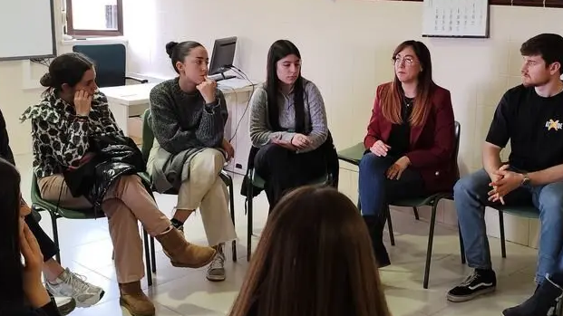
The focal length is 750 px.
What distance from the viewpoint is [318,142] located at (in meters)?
3.67

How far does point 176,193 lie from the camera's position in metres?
3.57

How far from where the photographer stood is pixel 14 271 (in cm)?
146

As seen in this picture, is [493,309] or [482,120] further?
[482,120]

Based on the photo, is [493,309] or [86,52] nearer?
[493,309]

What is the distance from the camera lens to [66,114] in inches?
126

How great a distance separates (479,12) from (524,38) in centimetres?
28

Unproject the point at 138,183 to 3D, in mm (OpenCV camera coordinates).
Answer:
(-605, 106, 3241)

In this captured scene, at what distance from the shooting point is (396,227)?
4239 mm

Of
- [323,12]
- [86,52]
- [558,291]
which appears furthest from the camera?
[86,52]

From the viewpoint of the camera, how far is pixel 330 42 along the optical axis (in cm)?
459

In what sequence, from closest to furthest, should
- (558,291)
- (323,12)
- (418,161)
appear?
(558,291)
(418,161)
(323,12)

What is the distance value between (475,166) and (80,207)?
2.09 meters

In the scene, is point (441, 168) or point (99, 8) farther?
point (99, 8)

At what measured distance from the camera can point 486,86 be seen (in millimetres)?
3896

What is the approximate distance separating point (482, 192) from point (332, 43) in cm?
165

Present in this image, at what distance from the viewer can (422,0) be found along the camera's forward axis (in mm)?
4069

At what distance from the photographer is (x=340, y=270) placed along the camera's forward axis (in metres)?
1.08

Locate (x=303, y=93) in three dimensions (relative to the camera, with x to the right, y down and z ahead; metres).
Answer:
(0.11, -0.32, 3.74)

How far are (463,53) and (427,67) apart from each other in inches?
18.6

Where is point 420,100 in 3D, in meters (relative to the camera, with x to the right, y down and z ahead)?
(0.68, -0.28, 3.58)

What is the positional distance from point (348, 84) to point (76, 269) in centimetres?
192

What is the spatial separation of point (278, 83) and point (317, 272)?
8.93ft
